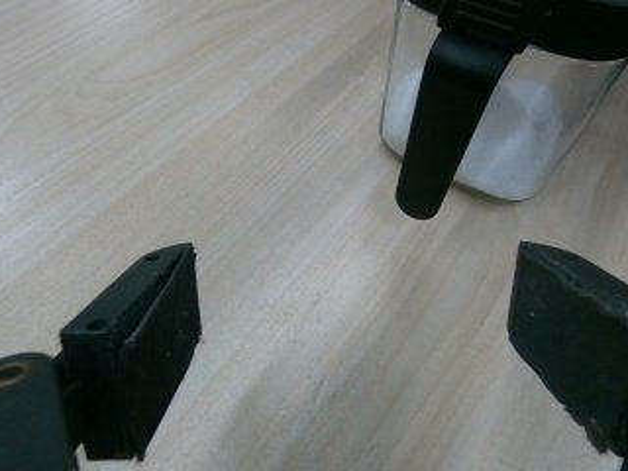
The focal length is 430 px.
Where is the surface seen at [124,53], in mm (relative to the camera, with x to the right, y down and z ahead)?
(-101, -97, 227)

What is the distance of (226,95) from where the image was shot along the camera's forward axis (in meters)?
0.21

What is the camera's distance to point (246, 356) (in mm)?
137

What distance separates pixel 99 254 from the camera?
15.8 centimetres

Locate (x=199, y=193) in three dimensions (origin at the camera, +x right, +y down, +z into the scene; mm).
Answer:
(-47, -17, 174)

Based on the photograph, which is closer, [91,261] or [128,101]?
[91,261]

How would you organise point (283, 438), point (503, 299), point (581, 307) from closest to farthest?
point (581, 307)
point (283, 438)
point (503, 299)

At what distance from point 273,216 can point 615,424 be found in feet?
0.41

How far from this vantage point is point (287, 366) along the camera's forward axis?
0.14 meters

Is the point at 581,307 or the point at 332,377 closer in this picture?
the point at 581,307

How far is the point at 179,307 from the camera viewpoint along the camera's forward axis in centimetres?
8.7

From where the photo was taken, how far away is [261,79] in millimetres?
215

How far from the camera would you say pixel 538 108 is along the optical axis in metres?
0.13

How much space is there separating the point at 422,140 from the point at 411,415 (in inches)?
3.23

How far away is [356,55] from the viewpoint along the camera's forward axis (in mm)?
227

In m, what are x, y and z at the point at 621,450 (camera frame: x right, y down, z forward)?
(0.047, 0.033, 0.064)

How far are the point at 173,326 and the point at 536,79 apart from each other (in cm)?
12.1

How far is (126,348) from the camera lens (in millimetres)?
66

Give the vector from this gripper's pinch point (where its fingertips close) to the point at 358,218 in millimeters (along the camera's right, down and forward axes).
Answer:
(6, -14, 54)

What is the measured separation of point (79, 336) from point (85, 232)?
0.376 feet

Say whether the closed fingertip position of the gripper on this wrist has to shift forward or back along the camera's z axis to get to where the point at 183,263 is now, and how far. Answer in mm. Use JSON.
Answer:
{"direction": "back", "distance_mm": 24}

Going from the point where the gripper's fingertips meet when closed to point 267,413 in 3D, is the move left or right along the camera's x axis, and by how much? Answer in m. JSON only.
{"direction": "left", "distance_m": 0.026}

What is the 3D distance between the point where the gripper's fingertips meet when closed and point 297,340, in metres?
0.04

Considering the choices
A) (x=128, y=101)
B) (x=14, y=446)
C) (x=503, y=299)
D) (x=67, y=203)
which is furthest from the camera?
(x=128, y=101)

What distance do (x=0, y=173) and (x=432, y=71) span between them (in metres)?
0.18

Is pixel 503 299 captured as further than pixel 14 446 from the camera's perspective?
Yes

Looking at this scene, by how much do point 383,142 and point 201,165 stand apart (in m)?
0.08
